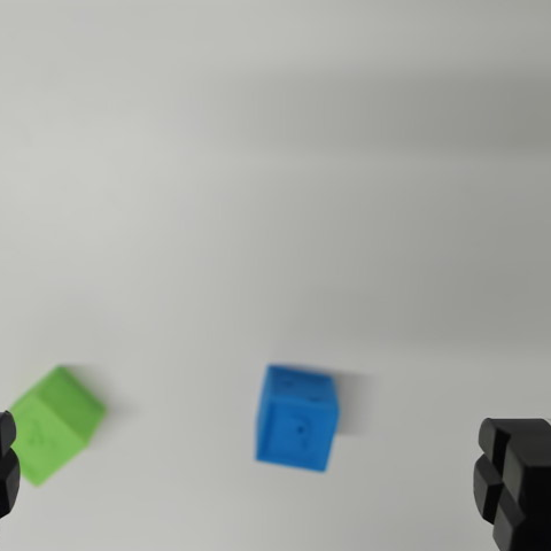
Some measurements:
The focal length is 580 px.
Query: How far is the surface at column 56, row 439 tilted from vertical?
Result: 86 degrees
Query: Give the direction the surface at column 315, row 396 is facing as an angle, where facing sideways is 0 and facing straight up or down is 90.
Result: 0 degrees
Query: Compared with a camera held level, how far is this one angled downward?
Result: 74 degrees
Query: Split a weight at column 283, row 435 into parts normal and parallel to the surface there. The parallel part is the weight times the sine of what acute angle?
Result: 3 degrees
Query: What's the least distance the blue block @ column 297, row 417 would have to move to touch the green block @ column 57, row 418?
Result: 12.2 centimeters
